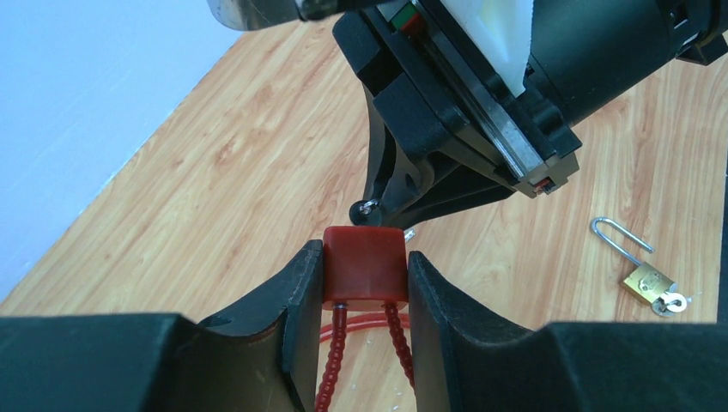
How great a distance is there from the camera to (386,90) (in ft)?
0.318

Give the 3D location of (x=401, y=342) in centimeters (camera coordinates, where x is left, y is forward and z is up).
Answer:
(-1.2, 13.9, -5.0)

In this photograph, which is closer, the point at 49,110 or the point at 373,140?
the point at 373,140

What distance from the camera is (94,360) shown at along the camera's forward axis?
31 mm

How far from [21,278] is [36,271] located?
0.019 meters

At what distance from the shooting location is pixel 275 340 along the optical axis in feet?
0.217

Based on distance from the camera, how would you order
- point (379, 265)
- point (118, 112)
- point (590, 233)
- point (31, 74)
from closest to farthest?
point (379, 265), point (590, 233), point (31, 74), point (118, 112)

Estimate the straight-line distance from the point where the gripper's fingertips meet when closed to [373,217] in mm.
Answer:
33

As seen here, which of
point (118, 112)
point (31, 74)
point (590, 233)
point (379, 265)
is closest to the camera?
point (379, 265)

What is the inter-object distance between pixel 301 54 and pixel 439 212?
49.9 cm

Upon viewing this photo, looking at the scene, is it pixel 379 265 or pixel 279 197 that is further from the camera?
pixel 279 197

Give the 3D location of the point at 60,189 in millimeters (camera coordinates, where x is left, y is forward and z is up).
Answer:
(407, 480, 27)

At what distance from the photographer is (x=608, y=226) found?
35.1 cm

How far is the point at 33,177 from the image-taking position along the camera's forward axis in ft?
1.478

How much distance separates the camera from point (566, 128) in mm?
88

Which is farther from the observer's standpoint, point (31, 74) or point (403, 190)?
point (31, 74)

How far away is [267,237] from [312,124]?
172 millimetres

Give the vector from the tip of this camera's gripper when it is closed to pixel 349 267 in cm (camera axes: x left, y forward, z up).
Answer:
(0.7, -0.9, -0.3)

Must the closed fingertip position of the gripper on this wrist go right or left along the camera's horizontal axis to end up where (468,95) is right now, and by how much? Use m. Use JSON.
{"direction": "right", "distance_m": 0.025}

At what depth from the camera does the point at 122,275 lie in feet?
1.443

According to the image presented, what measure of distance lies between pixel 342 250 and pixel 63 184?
1.711 feet

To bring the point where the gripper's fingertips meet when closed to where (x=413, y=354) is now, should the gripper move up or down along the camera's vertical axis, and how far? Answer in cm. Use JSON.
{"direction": "down", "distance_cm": 2.8}

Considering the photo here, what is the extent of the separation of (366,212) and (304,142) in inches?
13.21

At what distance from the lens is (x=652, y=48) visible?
0.327 ft

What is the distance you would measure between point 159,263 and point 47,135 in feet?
0.704

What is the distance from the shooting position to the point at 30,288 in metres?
0.457

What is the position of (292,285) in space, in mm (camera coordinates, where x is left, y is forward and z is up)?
(21, 100, -20)
